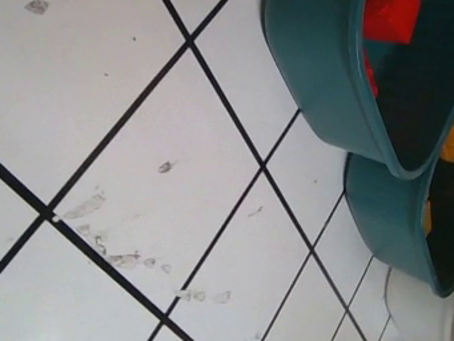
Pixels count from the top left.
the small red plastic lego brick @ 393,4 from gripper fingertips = 27.9 cm
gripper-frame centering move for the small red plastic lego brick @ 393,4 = right by 10.5 cm, then down by 2.6 cm
